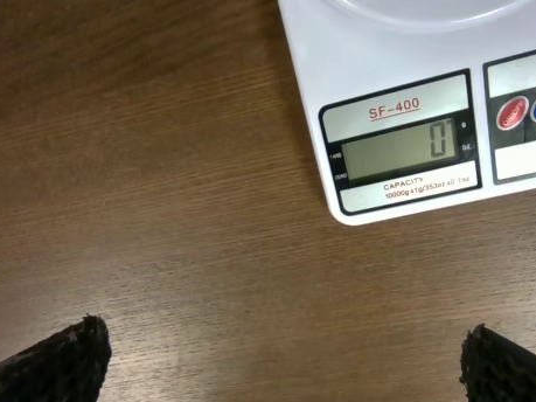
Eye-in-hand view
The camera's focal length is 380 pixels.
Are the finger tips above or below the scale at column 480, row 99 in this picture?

below

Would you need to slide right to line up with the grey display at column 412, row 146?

yes

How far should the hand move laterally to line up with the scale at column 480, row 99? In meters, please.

0.084 meters to the right

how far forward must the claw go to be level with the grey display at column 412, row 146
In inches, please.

4.0 inches

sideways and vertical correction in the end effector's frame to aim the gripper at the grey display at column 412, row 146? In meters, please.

0.057 meters to the right, 0.021 meters up

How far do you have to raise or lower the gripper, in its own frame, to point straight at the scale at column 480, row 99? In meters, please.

0.043 meters up

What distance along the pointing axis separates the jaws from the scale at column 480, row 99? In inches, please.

4.0 inches

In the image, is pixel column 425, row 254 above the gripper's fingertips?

yes

